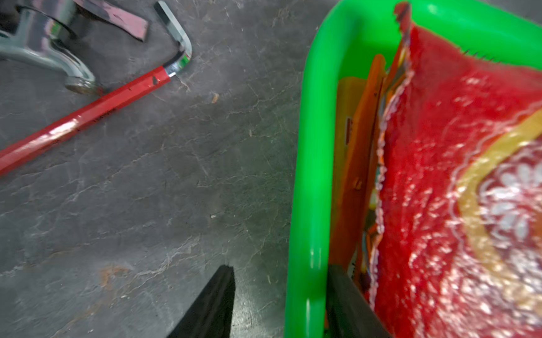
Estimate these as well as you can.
Input: Which one is farther, camera-wise: the red-handled hex key at 72,126 or the surface at 417,169? Answer in a sentence.
Output: The red-handled hex key at 72,126 is farther.
Input: By what amount is the chrome fitting at 36,51 deeper than the surface at 386,272? Roughly is fine. Tell me briefly.
Output: Approximately 5 centimetres.
Input: how far away is the surface at 273,329 from the surface at 417,169
Roughly is fine. Tell me briefly.
Output: About 16 centimetres.
Input: Seen from the camera, which is farther off, the surface at 70,265 or the surface at 303,147? Answer in a sentence.
Output: The surface at 70,265 is further away.
Input: How far off is the surface at 201,141 from whoever took this picture? Roughly is fine. Answer in a sentence.
Output: I'd say 17 centimetres.
